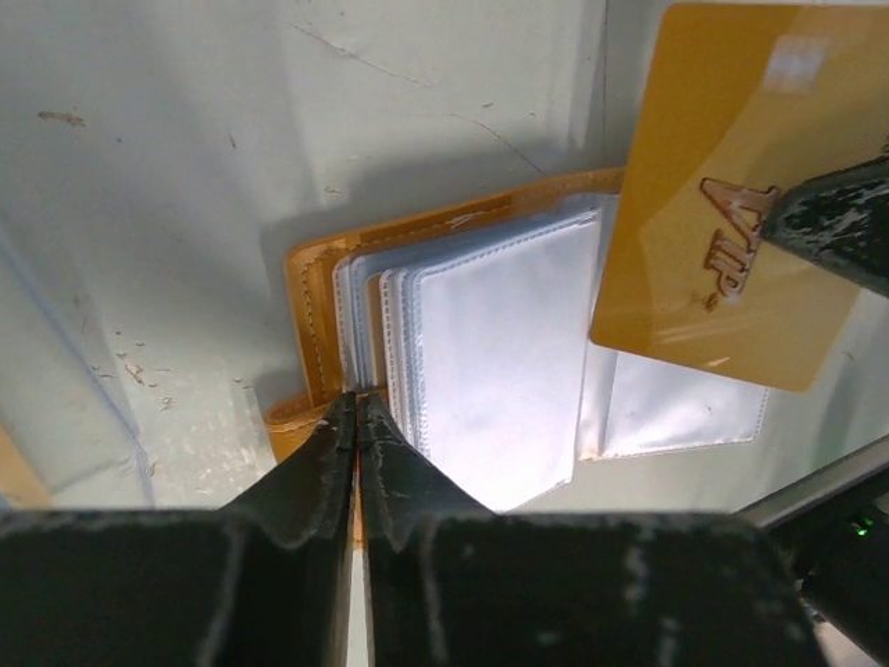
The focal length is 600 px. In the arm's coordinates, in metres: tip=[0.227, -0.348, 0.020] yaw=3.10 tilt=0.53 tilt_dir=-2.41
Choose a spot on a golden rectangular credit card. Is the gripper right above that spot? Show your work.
Golden rectangular credit card: at (796, 89)
Spot straight below the gripper: (338, 386)
Gap right in the picture ≈ 0.087 m
Gap up in the picture ≈ 0.074 m
Picture right, in the arm's axes = (cos(yaw), sin(yaw)) = (cos(3.10), sin(3.10)) = (-0.999, 0.042)
Picture up, in the arm's axes = (-sin(yaw), cos(yaw)) = (-0.042, -0.999)
Move = gap right · picture right + gap up · picture up = 0.087 · (-0.999, 0.042) + 0.074 · (-0.042, -0.999) = (-0.090, -0.070) m
Target = tip + move = (0.227, -0.348) + (-0.090, -0.070) = (0.137, -0.418) m
Length of the move = √((-0.090)² + (-0.070)²) = 0.114 m
Lined up (within 0.02 m)? 0.114 ≥ 0.02, so no
